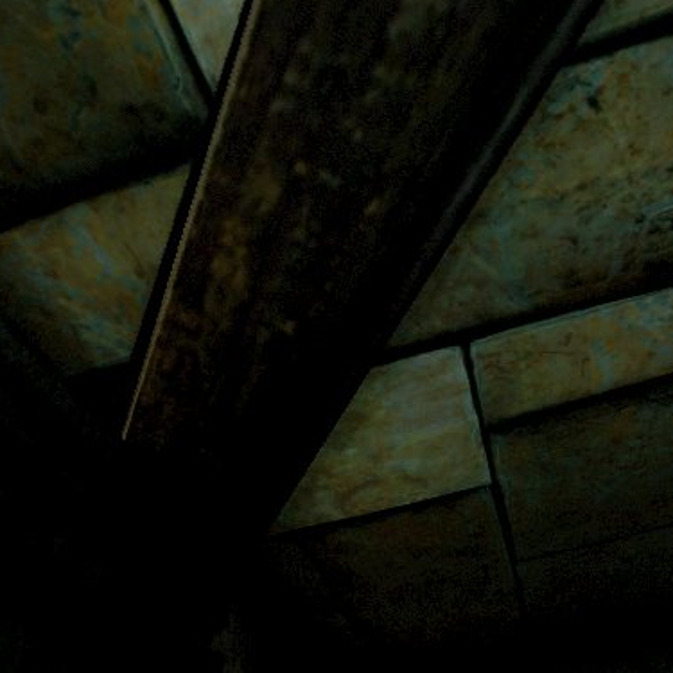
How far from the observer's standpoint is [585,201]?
778mm

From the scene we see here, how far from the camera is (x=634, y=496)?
1294 millimetres

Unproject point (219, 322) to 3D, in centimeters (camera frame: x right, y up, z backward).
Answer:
(-17, 2, -83)

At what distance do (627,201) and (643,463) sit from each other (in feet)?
2.22

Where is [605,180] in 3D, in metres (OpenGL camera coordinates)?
(0.36, 0.21, -0.76)

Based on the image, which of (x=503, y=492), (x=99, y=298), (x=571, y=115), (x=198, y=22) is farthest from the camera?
(x=503, y=492)

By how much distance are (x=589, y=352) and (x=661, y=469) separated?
1.50 feet

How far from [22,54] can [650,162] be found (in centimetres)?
75

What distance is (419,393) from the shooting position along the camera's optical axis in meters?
1.01

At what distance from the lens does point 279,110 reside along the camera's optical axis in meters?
0.64

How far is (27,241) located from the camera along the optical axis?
0.71m

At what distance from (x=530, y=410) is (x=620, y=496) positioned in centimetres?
43

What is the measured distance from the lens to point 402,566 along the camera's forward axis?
1.42 meters

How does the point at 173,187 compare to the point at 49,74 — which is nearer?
the point at 49,74

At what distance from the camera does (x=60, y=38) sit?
0.57 m

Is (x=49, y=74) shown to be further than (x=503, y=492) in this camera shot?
No

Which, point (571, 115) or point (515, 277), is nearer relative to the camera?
point (571, 115)

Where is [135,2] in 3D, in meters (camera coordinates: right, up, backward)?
(-0.19, 0.32, -0.55)

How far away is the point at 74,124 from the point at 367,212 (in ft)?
1.13

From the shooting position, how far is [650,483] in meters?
1.26

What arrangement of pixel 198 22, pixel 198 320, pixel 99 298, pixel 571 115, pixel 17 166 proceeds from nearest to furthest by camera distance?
pixel 198 22 → pixel 17 166 → pixel 571 115 → pixel 99 298 → pixel 198 320

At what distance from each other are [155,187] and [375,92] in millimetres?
275

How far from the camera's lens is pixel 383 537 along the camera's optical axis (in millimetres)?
1320
